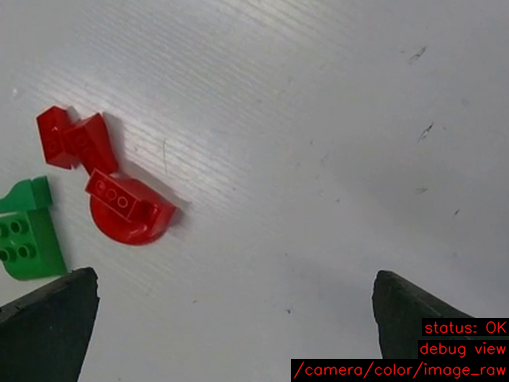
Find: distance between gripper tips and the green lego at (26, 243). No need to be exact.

201 mm

